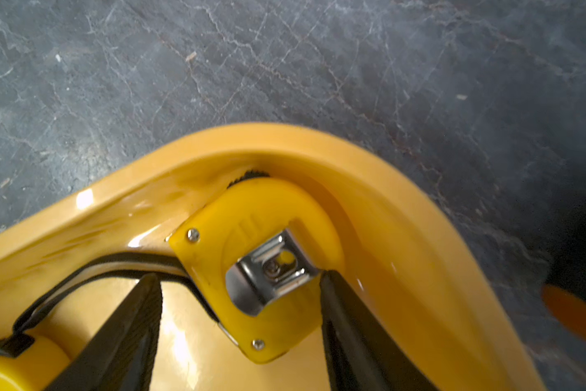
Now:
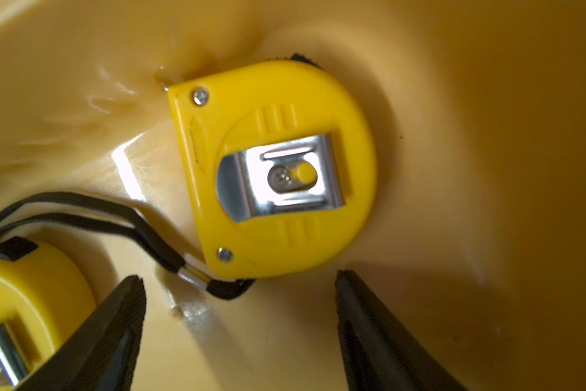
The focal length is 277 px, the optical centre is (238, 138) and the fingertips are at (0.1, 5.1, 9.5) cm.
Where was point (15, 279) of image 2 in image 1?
[14, 375]
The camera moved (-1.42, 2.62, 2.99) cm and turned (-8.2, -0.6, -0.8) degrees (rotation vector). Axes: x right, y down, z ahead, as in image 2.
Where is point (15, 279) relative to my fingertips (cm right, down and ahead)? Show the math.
Same point in image 1: (14, 375)
Lens distortion: small, but non-square pixels can throw off triangulation
Depth: about 9.1 cm
Right of the camera: about -7.4 cm
Down from the camera: about 4.4 cm
Offset = (right, down, depth) - fingertips = (-7.4, 4.4, 9.1) - (0.1, 5.1, 9.5) = (-7.5, -0.7, -0.4) cm
Between the fingers? no
